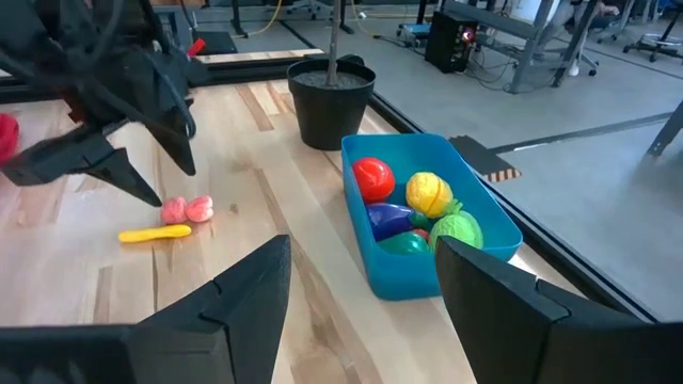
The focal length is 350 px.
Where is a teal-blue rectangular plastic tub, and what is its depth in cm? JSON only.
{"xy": [401, 273], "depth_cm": 27.6}
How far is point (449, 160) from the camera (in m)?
0.392
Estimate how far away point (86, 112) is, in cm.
27.6
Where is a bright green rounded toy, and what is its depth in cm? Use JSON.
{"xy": [456, 225], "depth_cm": 31.6}
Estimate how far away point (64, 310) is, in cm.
27.1
